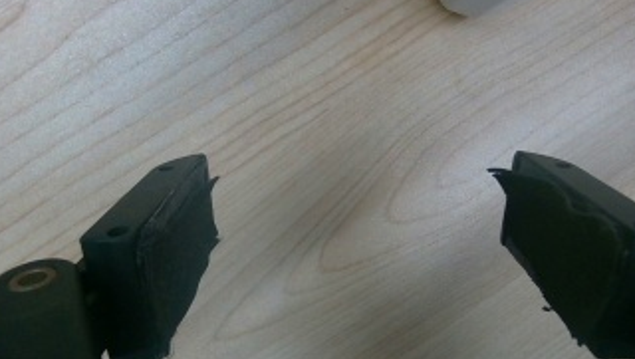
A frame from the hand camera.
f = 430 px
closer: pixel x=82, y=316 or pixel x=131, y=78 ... pixel x=82, y=316
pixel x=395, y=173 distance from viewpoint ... 0.155 m
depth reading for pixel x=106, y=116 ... 0.149 m
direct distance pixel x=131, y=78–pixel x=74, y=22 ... 0.025 m
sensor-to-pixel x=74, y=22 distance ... 0.145 m
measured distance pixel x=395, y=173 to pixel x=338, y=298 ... 0.051 m
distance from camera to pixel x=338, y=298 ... 0.158 m
